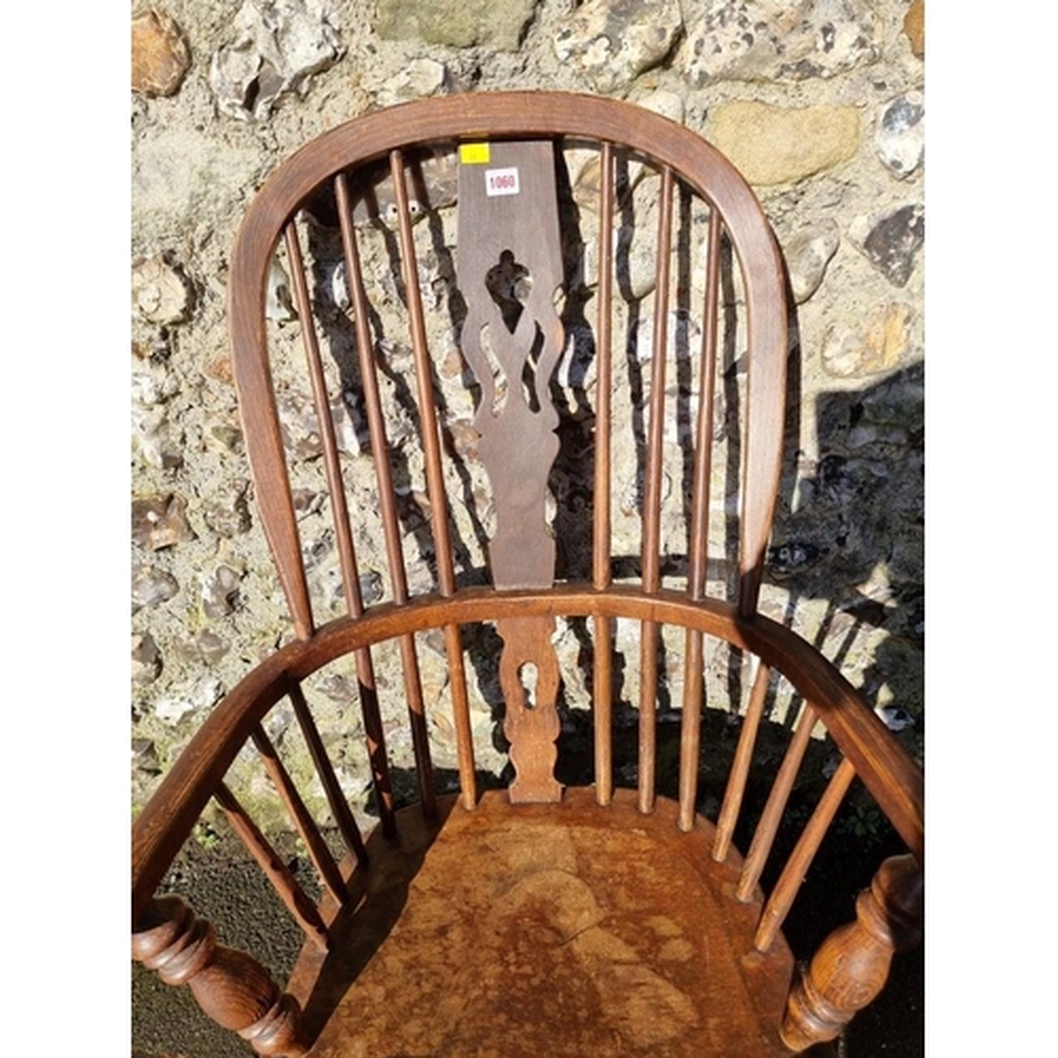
Operator: What's the end-to-end length of the pierced central splat near x=517, y=415? Reply in plain English.
Robot: That's around 2.0 ft.
Operator: What's the camera's distance to the pierced central splat near x=517, y=415? Reply in plain English.
Robot: About 4.5 ft from the camera.
